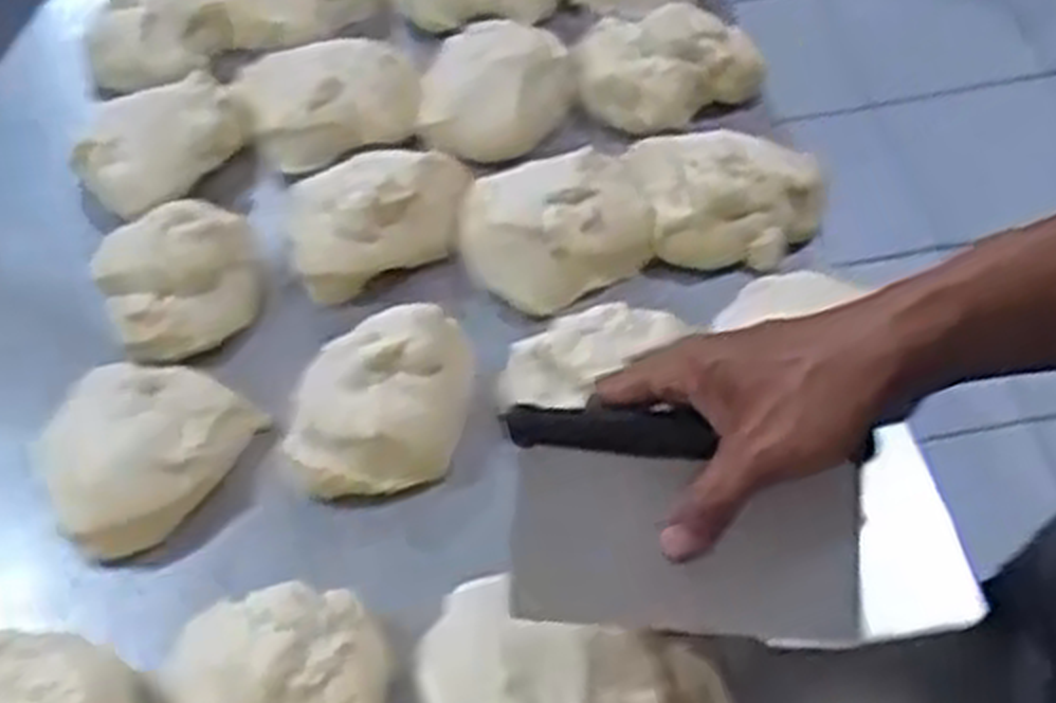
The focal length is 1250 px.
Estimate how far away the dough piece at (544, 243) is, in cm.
76.2
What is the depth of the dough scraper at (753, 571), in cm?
55.3
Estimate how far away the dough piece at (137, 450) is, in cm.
69.6
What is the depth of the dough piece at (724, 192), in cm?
76.4
